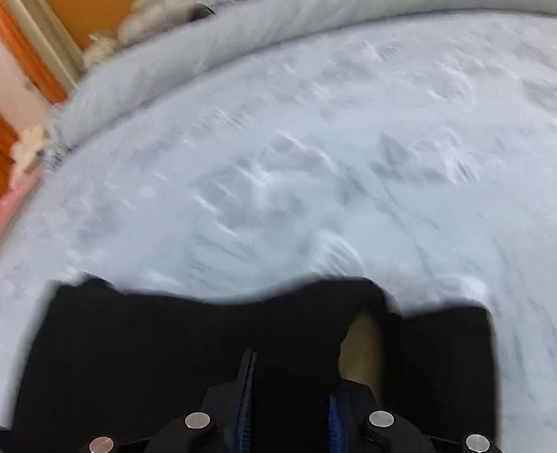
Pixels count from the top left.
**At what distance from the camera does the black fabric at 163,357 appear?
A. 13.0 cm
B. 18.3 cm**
B.

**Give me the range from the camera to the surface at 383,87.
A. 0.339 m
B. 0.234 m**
A.

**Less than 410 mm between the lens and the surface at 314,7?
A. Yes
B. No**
B.

